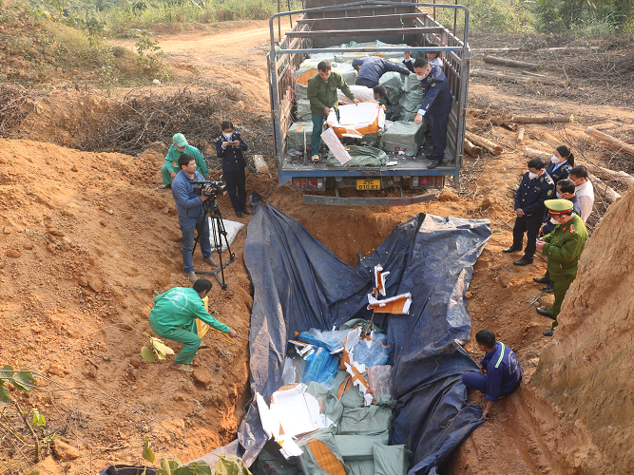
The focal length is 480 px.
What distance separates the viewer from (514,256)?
226 inches

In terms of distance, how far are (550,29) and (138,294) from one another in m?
16.8

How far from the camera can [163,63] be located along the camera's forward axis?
11932mm

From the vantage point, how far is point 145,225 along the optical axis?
20.3 feet

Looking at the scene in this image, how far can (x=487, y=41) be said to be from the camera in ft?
55.6

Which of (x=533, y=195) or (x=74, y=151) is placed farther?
(x=74, y=151)

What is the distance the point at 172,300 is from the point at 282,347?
1779mm

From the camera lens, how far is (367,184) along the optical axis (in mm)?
5915

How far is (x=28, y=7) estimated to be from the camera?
37.6 feet

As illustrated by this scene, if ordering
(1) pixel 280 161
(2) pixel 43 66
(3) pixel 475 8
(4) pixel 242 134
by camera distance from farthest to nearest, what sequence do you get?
(3) pixel 475 8
(2) pixel 43 66
(4) pixel 242 134
(1) pixel 280 161

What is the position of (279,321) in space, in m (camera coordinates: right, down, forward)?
(-0.45, 1.02, 5.85)

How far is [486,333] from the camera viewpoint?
3.84 meters

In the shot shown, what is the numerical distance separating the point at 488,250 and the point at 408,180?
1.27 metres

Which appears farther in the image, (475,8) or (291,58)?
(475,8)

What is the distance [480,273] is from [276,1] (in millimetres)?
19740

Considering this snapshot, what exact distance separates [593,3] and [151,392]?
17743 mm

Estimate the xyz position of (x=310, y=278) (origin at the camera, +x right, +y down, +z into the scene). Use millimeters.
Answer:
(-90, 543, 6326)

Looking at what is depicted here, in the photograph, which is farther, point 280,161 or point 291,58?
point 291,58

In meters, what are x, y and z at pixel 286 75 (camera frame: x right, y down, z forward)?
(-0.43, -2.28, 6.78)

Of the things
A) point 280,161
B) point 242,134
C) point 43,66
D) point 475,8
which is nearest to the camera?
point 280,161

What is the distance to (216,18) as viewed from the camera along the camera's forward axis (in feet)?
66.5

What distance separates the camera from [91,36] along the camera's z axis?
11.4m

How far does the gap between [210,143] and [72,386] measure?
488 cm
